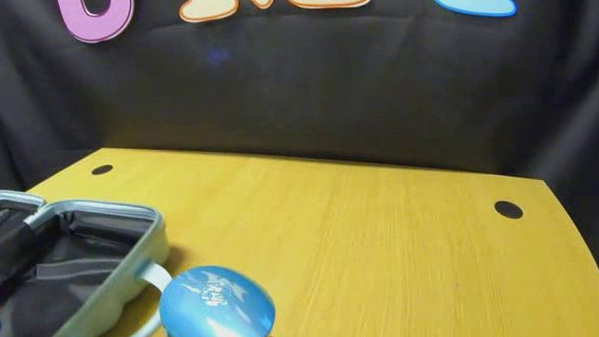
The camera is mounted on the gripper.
Q: What's the z-distance of the spot at pixel (291, 26) from the camera? [millimetres]
A: Roughly 603 mm
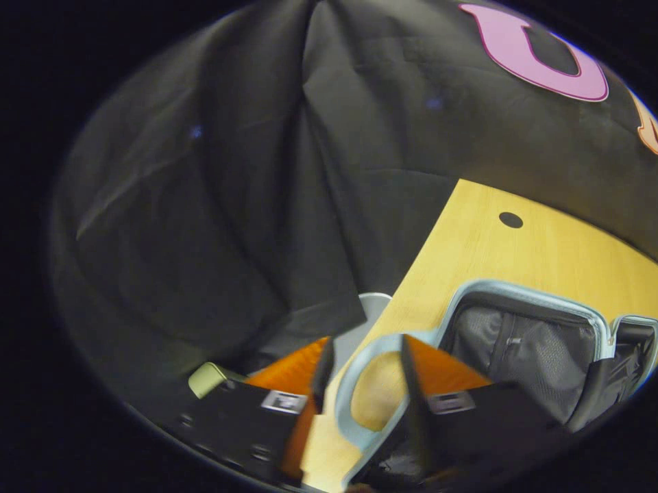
Q: What's the z-distance of the spot at pixel (334, 118) from the camera? [millimetres]
A: Roughly 461 mm
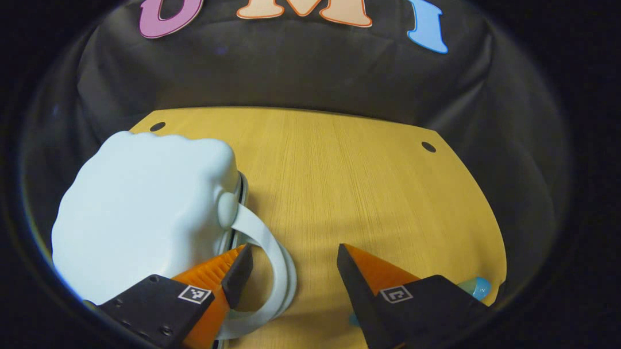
Q: What's the z-distance of the spot at pixel (173, 57) from the camera? [millimetres]
A: Roughly 267 mm
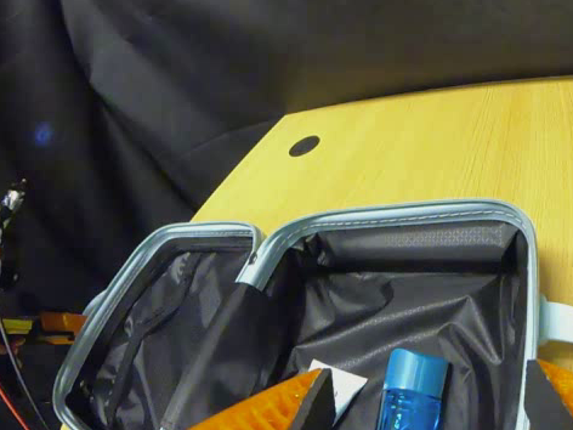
Q: What's the z-distance of the spot at pixel (242, 96) from the camera? [millimetres]
A: Roughly 734 mm
